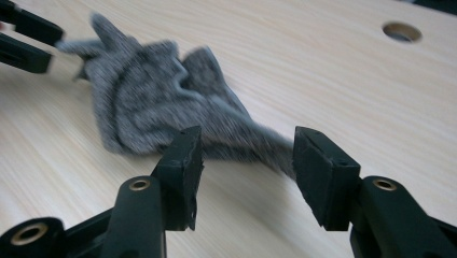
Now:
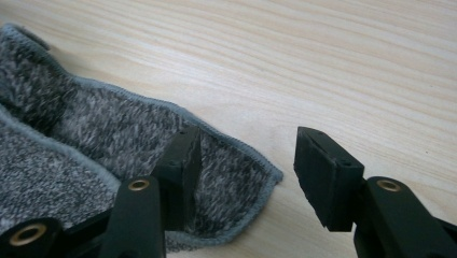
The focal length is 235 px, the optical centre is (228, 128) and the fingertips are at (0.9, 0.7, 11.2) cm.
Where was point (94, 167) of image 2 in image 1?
[220, 176]
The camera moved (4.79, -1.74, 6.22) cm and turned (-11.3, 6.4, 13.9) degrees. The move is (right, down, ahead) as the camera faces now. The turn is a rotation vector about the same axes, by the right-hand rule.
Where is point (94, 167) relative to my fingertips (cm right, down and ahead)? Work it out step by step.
In image 1: (220, 176)
Lens distortion: small
Without the rotation = (220, 176) rotated by (11.3, -6.4, -13.9) degrees = (200, 133)
Disparity in x = 200 - 94 = 106 px
Pixels from centre = 200 - 228 = -28 px
Depth = (focal length * move right - pixels from centre * move ahead) / disparity = (235 * 4.79 - (-28) * 6.22) / 106 = (1125.65 - (-174.16)) / 106 = 1299.81 / 106 = 12.3 cm
Right of the camera = (x - centre x) * depth / focal length = (94 - 228) * 12.3 / 235 = -7.0 cm
Down from the camera = (y - centre y) * depth / focal length = (167 - 128) * 12.3 / 235 = 2.0 cm
Offset = (right, down, depth) - fingertips = (-7.0, 2.0, 12.3) - (0.9, 0.7, 11.2) = (-7.9, 1.3, 1.1) cm
Is that point where the fingertips would close? no
